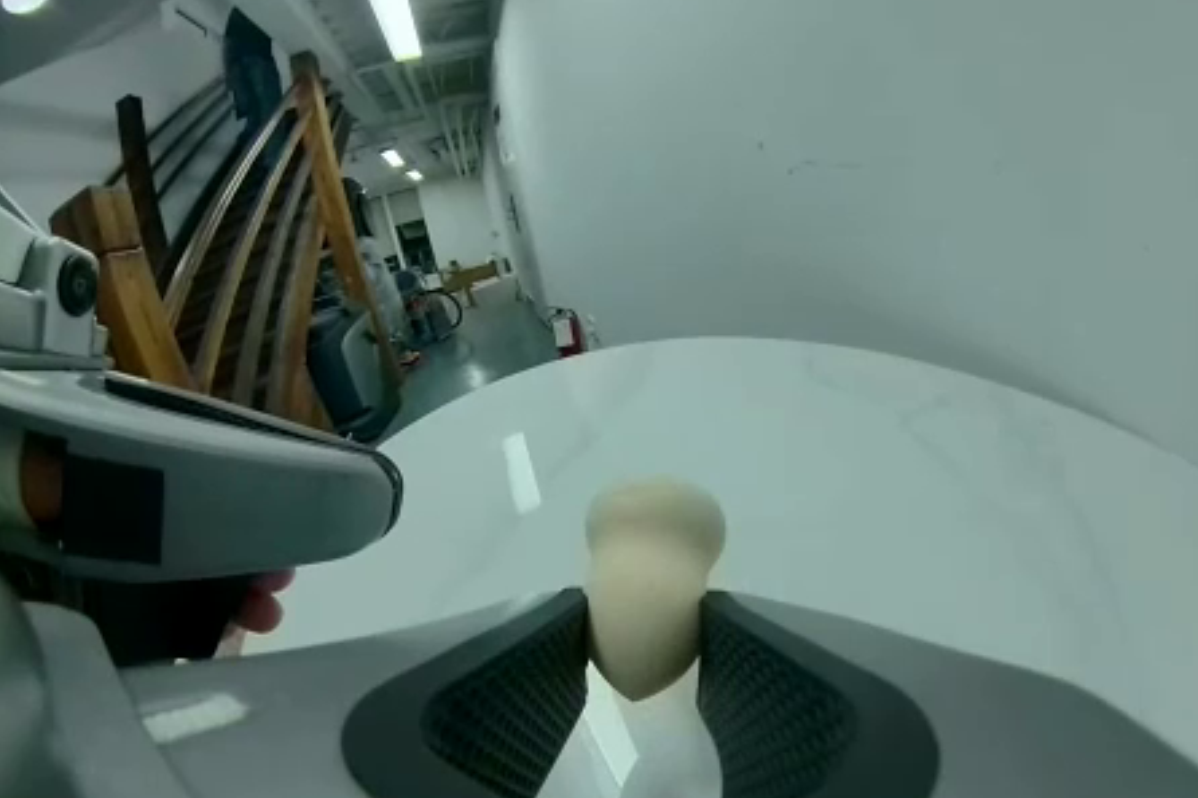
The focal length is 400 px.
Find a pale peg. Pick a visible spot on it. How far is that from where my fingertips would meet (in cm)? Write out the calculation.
Where the fingertips would meet: at (621, 587), depth ≈ 10.7 cm
Pale peg: at (651, 576), depth ≈ 9.9 cm
Forward = object depth - fingertip depth = 9.9 - 10.7 = -0.8 cm
Right of the fingertips ≈ 0.8 cm
Down from the fingertips ≈ -0.7 cm
Distance = sqrt(forward^2 + right^2 + down^2) = sqrt((-0.8)^2 + 0.8^2 + (-0.7)^2) = 1.3 cm
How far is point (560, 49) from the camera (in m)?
1.06
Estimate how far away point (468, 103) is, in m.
3.21
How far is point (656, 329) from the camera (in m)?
1.05
